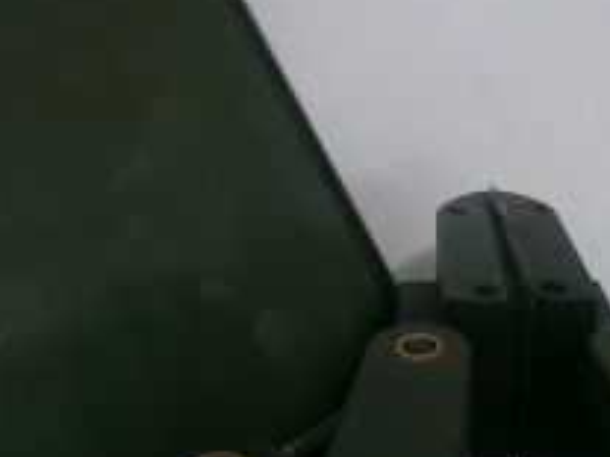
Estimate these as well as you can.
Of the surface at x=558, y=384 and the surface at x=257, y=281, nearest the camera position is the surface at x=558, y=384.
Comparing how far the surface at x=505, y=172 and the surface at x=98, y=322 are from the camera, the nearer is the surface at x=98, y=322.
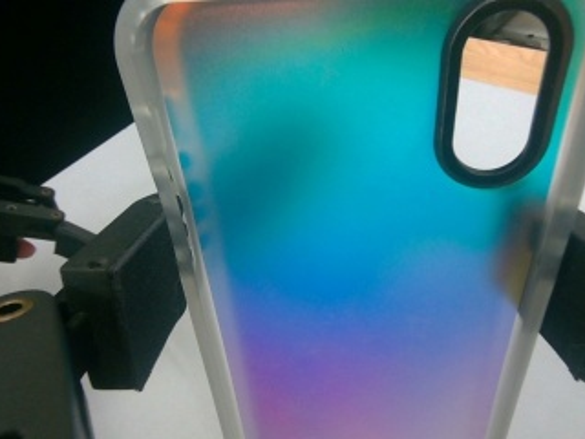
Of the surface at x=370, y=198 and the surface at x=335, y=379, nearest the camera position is the surface at x=370, y=198.
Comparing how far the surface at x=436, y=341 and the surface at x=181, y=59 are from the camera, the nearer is the surface at x=181, y=59.
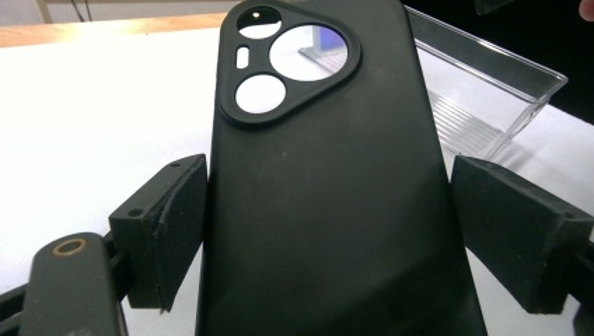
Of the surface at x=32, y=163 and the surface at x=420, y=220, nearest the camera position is the surface at x=420, y=220.
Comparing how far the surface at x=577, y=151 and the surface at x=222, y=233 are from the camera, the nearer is the surface at x=222, y=233.
